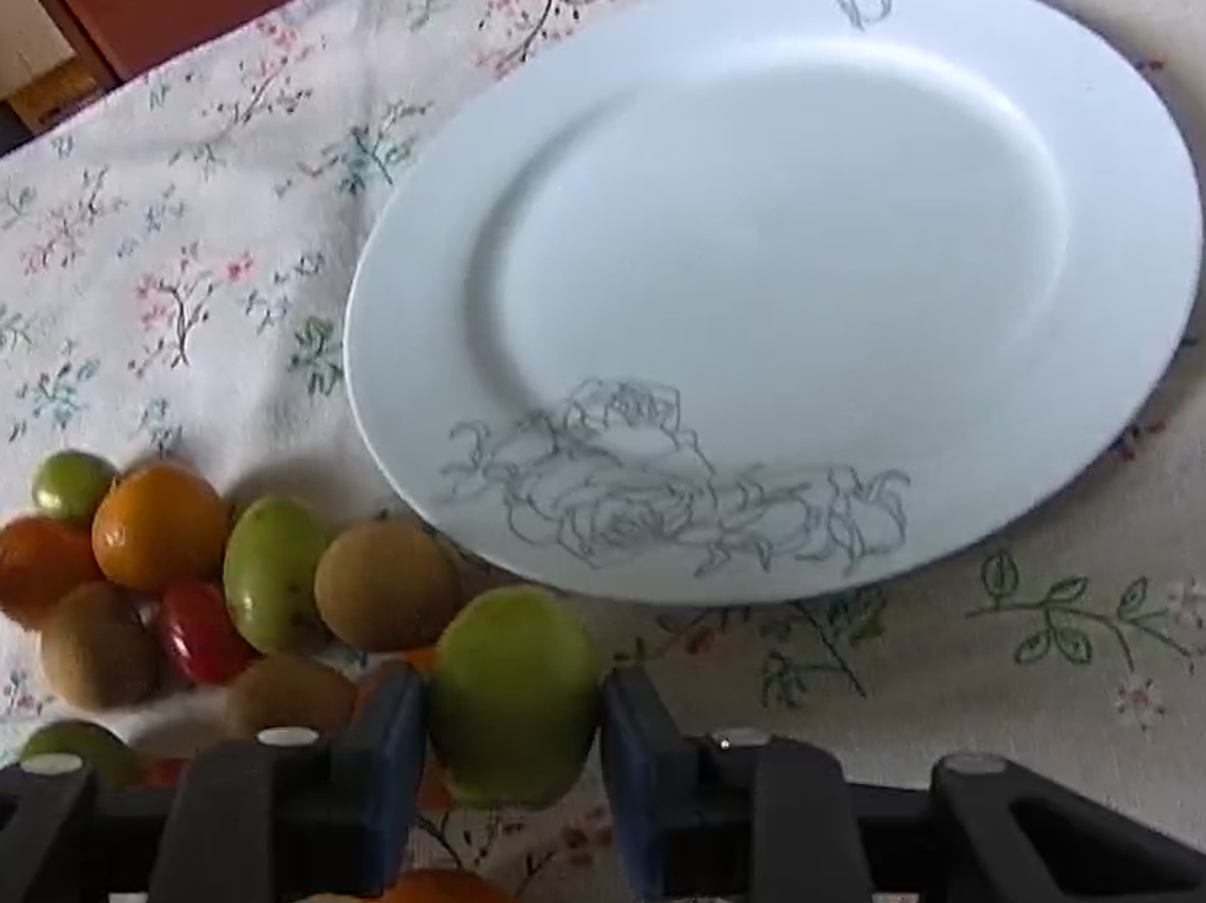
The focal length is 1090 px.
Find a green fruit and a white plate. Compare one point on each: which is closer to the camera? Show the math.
Green fruit: at (516, 668), depth ≈ 14.0 cm
White plate: at (791, 275), depth ≈ 23.6 cm
Compare the depths: 14.0 < 23.6
Closer to the camera: green fruit
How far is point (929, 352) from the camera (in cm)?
20.8
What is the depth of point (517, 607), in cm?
14.6
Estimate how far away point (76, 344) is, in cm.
34.5
